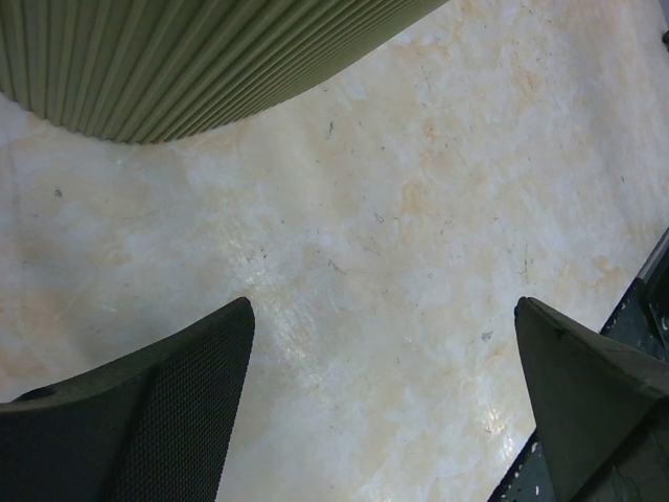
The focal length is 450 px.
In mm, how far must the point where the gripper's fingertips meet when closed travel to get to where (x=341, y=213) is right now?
89

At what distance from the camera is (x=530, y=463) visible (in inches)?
11.03

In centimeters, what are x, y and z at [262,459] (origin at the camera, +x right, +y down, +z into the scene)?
(-2.9, 8.6, 19.1)

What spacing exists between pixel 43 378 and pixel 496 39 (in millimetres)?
336

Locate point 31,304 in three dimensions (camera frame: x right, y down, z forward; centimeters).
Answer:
(-9.8, 1.8, 15.8)

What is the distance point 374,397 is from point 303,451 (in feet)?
0.143

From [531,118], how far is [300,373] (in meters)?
0.265

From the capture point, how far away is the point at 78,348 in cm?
16.2

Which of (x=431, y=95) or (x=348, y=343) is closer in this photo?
(x=348, y=343)

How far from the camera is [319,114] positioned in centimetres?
22.8

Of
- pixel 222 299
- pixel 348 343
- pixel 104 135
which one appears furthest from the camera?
pixel 348 343

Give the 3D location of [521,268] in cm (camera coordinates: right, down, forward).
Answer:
(13.0, 1.2, 30.3)

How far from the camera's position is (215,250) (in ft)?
0.629

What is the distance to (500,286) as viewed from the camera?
11.33 inches

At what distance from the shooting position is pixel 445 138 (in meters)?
0.278

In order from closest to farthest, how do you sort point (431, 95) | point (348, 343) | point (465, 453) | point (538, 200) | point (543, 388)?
point (543, 388), point (348, 343), point (465, 453), point (431, 95), point (538, 200)

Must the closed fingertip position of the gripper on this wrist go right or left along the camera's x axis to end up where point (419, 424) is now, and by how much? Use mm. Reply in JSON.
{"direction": "right", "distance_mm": 29}

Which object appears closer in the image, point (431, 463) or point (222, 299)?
point (222, 299)

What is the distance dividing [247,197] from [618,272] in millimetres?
347

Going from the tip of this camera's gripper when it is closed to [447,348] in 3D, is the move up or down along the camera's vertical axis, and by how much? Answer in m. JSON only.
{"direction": "down", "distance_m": 0.037}

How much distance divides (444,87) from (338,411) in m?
0.206

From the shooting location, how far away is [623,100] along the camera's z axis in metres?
0.438

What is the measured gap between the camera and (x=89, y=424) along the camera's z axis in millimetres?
72

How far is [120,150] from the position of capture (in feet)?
0.584

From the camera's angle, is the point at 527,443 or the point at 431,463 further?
the point at 527,443

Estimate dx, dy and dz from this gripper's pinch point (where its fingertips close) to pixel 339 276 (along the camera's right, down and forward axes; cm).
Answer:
(-1.4, -0.7, 7.4)

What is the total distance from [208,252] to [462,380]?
0.530 ft
